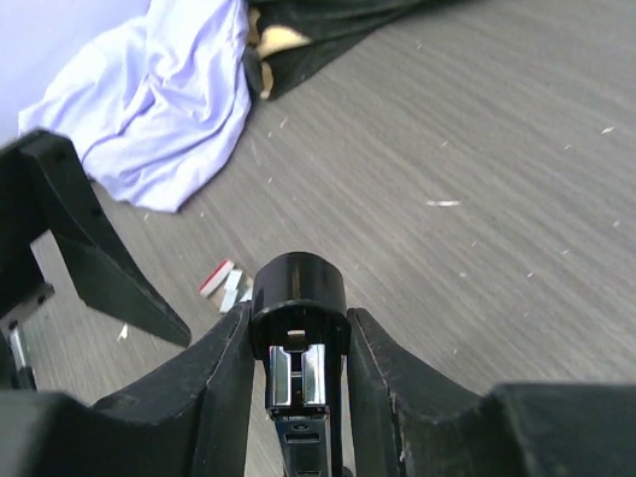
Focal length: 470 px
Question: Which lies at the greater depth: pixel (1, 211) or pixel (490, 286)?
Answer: Pixel (490, 286).

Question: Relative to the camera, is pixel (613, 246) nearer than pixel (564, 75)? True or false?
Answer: True.

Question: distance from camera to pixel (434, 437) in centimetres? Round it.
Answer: 3 cm.

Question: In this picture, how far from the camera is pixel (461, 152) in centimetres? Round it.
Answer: 38 cm.

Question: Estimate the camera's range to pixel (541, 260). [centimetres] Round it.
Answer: 31 cm.

